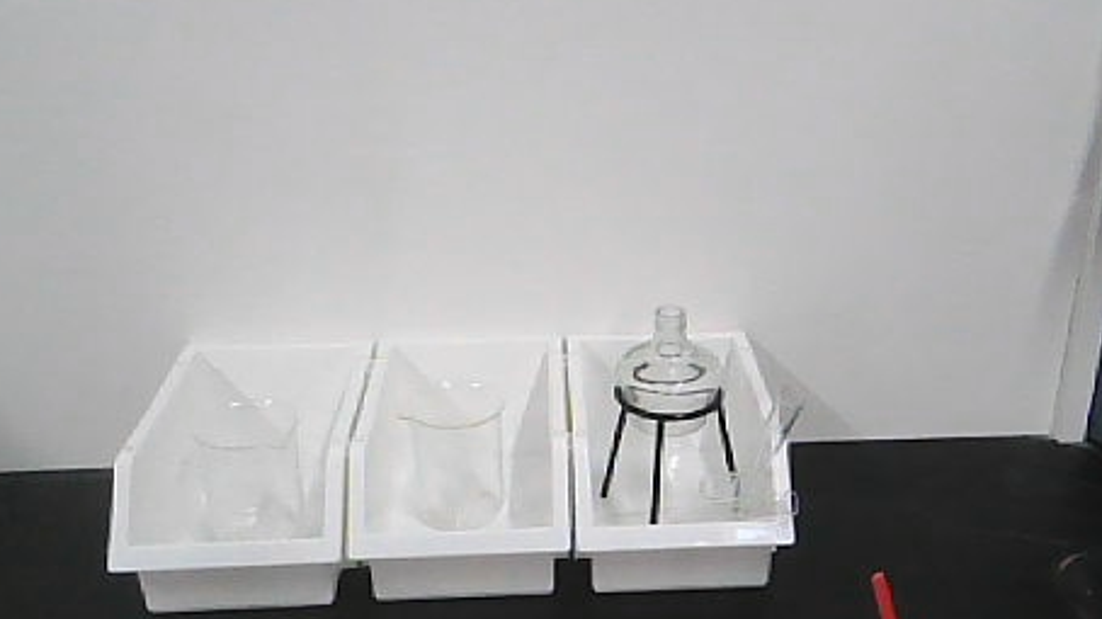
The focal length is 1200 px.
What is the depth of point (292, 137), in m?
0.933
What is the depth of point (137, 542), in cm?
82.4
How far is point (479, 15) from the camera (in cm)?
90.7
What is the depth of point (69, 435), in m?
1.027
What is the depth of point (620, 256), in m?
0.996
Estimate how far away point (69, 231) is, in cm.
95.9
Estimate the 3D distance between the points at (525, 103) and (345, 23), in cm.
14.7
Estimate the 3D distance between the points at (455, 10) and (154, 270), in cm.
32.7
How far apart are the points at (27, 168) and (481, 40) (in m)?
0.370
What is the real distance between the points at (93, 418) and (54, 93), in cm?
27.8
